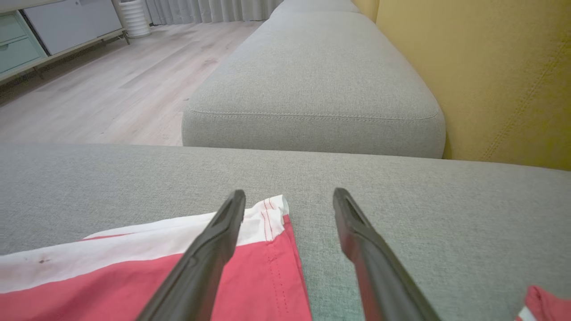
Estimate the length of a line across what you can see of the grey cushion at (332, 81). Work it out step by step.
Physical span ≈ 48.7 cm
Endpoints: (210, 76), (426, 86)
Span in the image = √((426 − 210)² + (86 − 76)²) = 216 px
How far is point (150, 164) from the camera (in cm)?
26.2
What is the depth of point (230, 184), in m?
0.225
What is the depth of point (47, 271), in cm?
14.0
